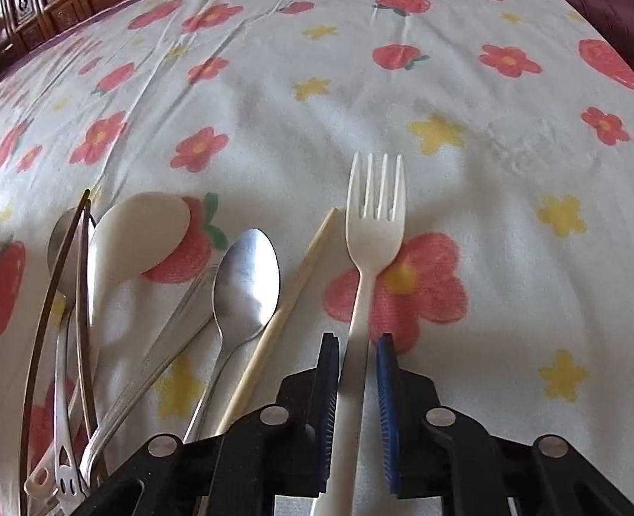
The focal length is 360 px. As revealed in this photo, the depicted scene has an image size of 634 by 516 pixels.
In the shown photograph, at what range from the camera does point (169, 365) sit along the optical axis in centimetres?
13.9

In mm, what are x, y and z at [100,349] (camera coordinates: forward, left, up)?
(148, 104, -43)

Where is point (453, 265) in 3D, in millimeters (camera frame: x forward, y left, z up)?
(137, -54, -3)

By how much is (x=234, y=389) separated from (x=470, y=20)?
30.4 centimetres

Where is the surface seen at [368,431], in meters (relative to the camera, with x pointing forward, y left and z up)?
(0.115, -0.017, -0.060)

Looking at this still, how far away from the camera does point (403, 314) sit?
0.433ft

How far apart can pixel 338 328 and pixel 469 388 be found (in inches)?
2.09

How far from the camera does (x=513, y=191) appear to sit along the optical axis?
0.148m

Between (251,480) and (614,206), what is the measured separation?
7.44 inches

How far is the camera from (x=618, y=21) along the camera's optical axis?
1.231ft

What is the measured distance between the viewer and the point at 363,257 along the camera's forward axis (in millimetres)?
143

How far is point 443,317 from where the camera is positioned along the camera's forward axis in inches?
5.06

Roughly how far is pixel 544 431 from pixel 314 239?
0.119 m

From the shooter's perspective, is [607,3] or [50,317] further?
[607,3]

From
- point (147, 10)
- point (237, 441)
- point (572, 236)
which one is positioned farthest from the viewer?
point (147, 10)

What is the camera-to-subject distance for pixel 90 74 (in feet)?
1.017

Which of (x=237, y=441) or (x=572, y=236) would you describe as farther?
(x=572, y=236)

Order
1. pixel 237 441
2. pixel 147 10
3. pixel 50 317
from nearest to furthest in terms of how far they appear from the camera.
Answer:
1. pixel 237 441
2. pixel 50 317
3. pixel 147 10

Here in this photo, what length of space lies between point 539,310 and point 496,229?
4.0 centimetres

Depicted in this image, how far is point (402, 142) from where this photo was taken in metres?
0.172

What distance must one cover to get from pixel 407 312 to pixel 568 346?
0.067m

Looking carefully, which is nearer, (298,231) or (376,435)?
(376,435)

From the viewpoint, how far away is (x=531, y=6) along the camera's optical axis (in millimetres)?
240
